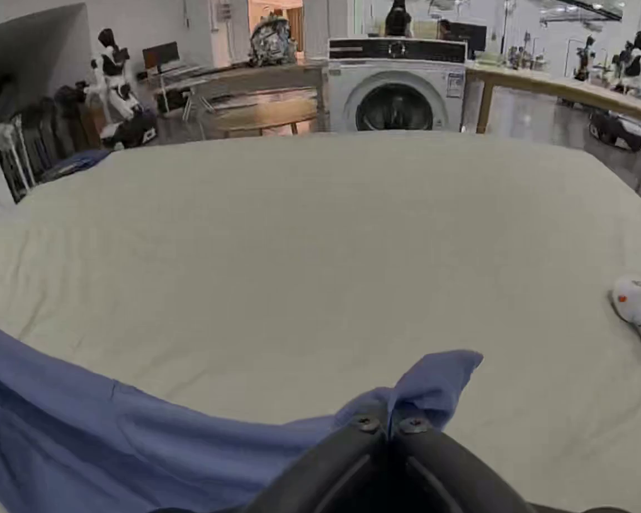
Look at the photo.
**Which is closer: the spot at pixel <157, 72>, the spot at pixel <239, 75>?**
the spot at pixel <239, 75>

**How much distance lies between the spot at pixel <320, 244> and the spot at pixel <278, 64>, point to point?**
137.6cm

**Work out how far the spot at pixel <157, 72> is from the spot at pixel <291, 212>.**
562.6cm

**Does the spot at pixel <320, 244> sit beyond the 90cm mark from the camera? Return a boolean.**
false

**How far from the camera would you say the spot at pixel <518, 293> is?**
33.0cm

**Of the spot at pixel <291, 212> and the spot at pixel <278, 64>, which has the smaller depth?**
the spot at pixel <291, 212>

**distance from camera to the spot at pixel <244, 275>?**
42.2cm

